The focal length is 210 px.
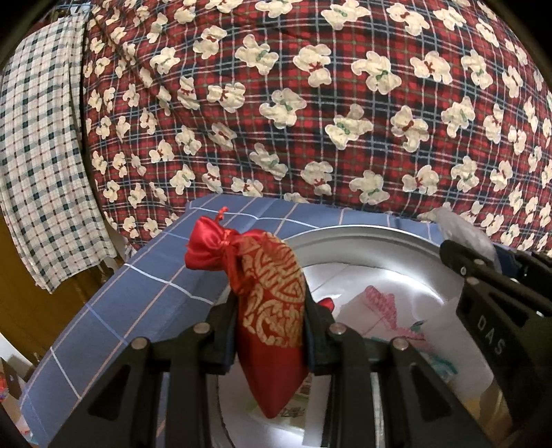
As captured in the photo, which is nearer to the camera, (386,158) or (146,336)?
(146,336)

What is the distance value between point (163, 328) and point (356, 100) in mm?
398

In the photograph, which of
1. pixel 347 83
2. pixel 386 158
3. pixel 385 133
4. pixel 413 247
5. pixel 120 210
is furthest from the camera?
pixel 120 210

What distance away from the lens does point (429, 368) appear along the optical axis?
4.7 centimetres

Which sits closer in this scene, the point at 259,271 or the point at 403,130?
the point at 259,271

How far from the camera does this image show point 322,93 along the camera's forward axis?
26.7 cm

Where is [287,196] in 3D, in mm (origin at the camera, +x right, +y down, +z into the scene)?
(36, -82, 431)

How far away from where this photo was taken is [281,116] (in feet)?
1.018

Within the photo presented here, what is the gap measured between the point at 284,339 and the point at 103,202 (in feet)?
2.508

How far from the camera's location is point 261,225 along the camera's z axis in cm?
34.7

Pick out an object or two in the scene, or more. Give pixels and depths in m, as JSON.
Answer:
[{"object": "red drawstring pouch", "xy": [265, 293], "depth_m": 0.085}, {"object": "blue checked cloth", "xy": [137, 293], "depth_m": 0.224}, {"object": "round metal basin", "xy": [362, 237], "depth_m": 0.228}, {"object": "red plaid quilt", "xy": [310, 103], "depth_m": 0.284}]

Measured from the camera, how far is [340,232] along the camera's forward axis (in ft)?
0.741

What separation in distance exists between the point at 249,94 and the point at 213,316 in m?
0.350

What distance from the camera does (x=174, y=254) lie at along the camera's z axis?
0.291 metres

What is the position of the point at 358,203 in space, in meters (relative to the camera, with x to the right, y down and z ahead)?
(0.168, -0.062, 0.372)

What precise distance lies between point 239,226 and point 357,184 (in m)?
0.221

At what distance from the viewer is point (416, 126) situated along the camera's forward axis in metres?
0.242

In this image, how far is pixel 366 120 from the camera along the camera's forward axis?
0.889 feet
